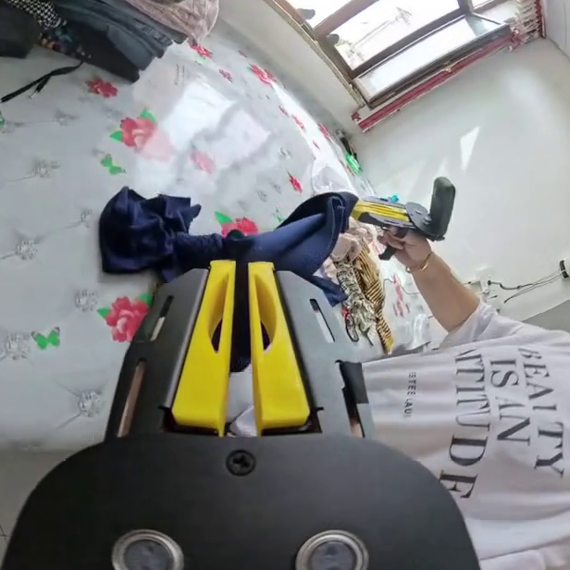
Less than 80cm between the lens and the dark blue long sleeve at column 146, row 234?
yes
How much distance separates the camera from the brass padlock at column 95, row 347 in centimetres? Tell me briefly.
I can't find the brass padlock in this picture.
